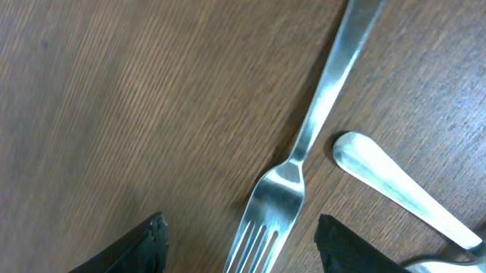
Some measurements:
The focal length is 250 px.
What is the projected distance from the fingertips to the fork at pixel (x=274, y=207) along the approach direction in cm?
about 3.2 centimeters
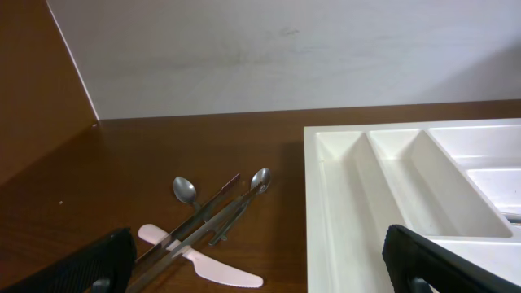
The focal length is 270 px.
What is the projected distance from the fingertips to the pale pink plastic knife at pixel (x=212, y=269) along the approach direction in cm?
about 11.8 centimeters
